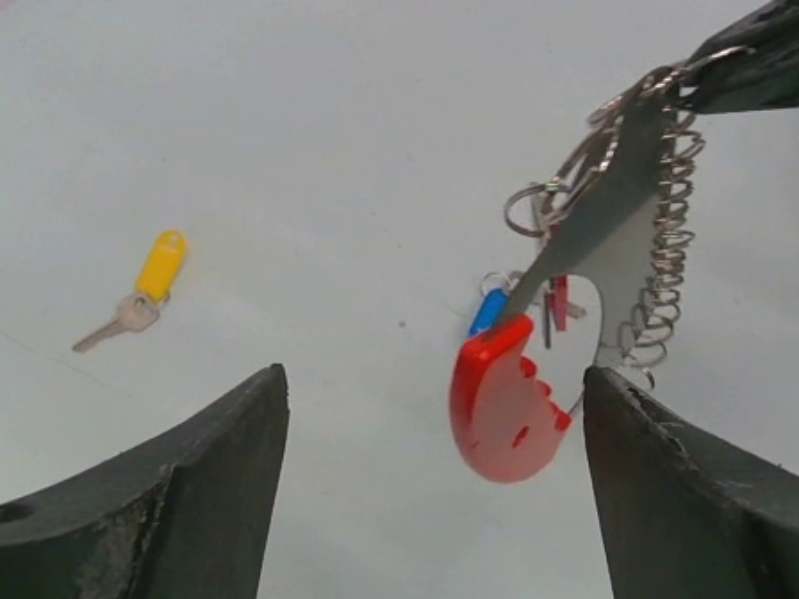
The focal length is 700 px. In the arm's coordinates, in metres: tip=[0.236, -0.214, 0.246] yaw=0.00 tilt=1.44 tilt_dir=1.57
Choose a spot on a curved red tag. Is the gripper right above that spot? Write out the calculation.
Curved red tag: pixel (503, 403)
Spot straight below the gripper: (442, 586)
Gap right in the picture ≈ 0.015 m
Gap up in the picture ≈ 0.000 m
Picture right, in the arm's axes = (cos(yaw), sin(yaw)) = (cos(0.00), sin(0.00)) = (1.000, 0.000)
Picture up, in the arm's axes = (-sin(yaw), cos(yaw)) = (0.000, 1.000)
Move = gap right × picture right + gap up × picture up = 0.015 × (1.000, 0.000) + 0.000 × (0.000, 1.000) = (0.015, 0.000) m
Goal = tip + move = (0.236, -0.214) + (0.015, 0.000) = (0.251, -0.214) m
Length of the move = √(0.015² + 0.000²) = 0.015 m
Lined up (within 0.02 m)? 0.015 < 0.02, so yes
